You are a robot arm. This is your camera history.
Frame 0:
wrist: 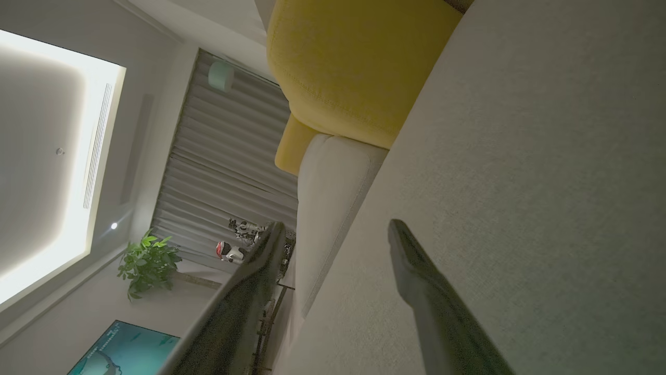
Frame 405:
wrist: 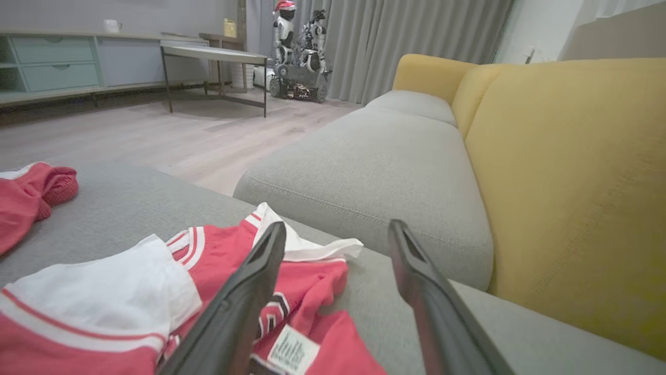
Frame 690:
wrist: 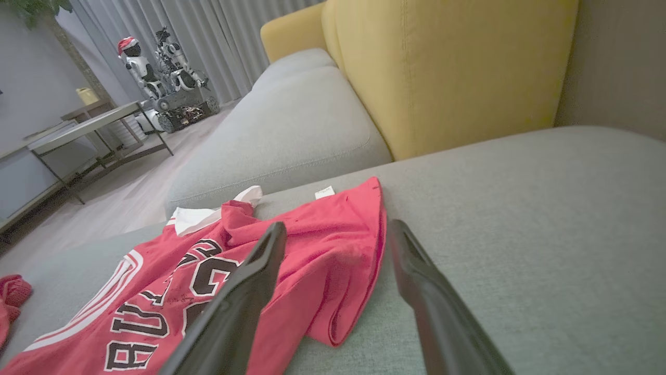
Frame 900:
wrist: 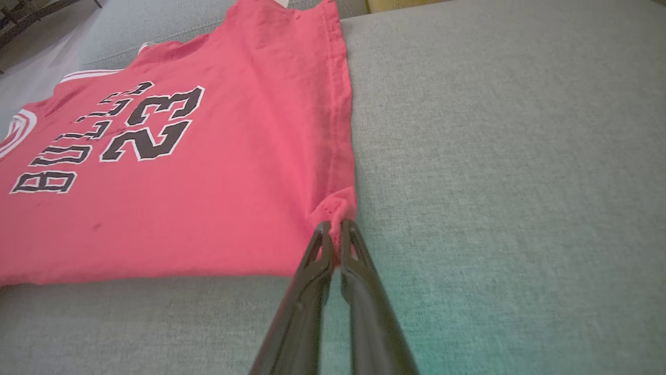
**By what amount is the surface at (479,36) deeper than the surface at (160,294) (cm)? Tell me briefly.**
7.1 centimetres behind.

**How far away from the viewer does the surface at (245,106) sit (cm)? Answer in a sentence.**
It's 20.4 centimetres away.

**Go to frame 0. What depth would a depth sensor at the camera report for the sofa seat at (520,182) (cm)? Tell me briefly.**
Roughly 17.5 centimetres from the viewpoint.

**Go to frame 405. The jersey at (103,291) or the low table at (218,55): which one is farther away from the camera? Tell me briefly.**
Looks like the low table.

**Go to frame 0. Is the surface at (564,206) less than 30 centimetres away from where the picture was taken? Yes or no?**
yes

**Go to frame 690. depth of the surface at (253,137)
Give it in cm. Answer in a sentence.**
The camera is 67.4 centimetres from the surface at (253,137).

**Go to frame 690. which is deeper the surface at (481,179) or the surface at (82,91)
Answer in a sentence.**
The surface at (82,91) is deeper.

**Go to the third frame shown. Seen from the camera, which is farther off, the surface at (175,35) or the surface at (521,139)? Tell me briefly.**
Probably the surface at (175,35).

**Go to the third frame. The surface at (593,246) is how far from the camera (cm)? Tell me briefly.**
Depth: 19.3 centimetres.

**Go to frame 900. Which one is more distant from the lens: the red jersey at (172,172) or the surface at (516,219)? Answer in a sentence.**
The red jersey at (172,172) is further away.

